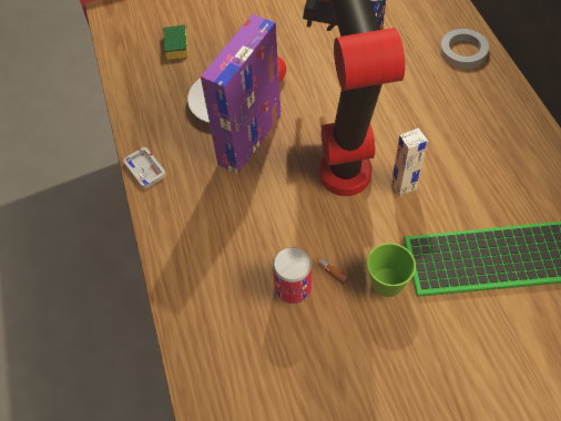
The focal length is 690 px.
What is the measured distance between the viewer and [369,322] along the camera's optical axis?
1382mm

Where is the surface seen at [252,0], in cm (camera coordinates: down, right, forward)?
(-57.3, -7.6, 185.9)

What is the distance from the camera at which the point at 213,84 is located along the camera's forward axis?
1.321 m

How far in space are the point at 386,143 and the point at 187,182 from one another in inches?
18.17

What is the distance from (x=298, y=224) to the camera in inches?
58.99

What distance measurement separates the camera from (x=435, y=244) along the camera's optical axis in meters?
1.448

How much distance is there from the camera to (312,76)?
5.608 feet

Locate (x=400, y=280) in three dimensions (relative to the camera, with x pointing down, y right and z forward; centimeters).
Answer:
(13.9, 24.0, 142.0)

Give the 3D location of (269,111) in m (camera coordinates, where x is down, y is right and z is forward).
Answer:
(-0.227, -0.024, 1.575)

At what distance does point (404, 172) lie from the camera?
4.741 feet

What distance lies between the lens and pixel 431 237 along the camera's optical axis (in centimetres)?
145.3

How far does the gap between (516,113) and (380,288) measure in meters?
0.574

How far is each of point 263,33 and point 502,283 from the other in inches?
26.80

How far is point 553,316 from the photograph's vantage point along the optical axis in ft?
4.520

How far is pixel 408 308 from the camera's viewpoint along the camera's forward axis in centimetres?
139.4

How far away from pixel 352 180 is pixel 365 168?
41mm

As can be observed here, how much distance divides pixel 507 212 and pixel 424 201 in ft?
0.558
